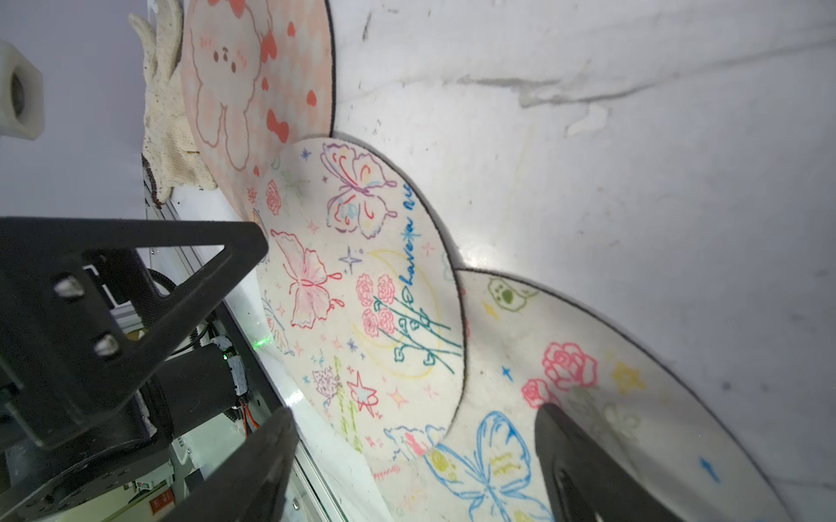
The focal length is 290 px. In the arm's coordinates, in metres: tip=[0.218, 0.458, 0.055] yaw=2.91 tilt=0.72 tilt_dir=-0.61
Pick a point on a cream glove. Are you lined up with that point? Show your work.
Cream glove: pixel (172, 162)
Spot straight below the gripper: (466, 374)
Error right in the picture ~ -0.298 m
Error up in the picture ~ 0.090 m
Picture right, in the arm's axes = (cos(yaw), sin(yaw)) = (cos(2.91), sin(2.91)) = (-0.973, 0.230)
Picture up, in the arm's axes = (-sin(yaw), cos(yaw)) = (-0.230, -0.973)
Move = error right * picture right + error up * picture up = -0.298 * (-0.973, 0.230) + 0.090 * (-0.230, -0.973) = (0.269, -0.156) m
New position = tip + move = (0.218, 0.458) + (0.269, -0.156) = (0.487, 0.302) m
Distance to move = sqrt(0.269**2 + (-0.156)**2) = 0.311 m
Lined up (within 0.02 m)? 0.311 >= 0.02, so no
